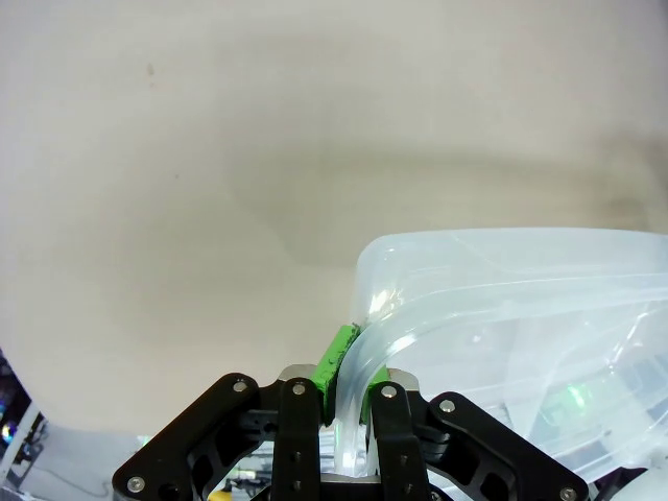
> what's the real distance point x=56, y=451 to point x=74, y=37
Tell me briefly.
~98 inches
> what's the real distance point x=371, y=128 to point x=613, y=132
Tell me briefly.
~10 inches
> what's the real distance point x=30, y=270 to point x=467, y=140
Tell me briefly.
~18 inches
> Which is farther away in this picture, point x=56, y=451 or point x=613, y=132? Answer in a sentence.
My answer is point x=56, y=451.
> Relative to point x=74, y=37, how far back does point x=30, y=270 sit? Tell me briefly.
4 inches farther.
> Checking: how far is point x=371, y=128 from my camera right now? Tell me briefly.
Roughly 11 inches from the viewpoint.
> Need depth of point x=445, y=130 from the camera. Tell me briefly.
Depth: 12 inches.
